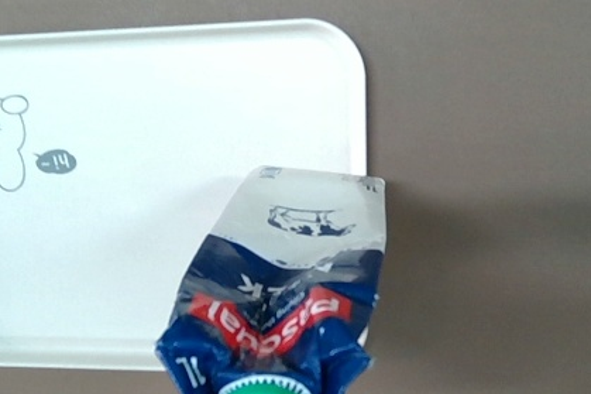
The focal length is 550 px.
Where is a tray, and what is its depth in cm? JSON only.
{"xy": [71, 161], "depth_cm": 36.7}
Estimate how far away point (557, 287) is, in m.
0.34
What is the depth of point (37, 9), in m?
0.35
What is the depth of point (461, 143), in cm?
33.3
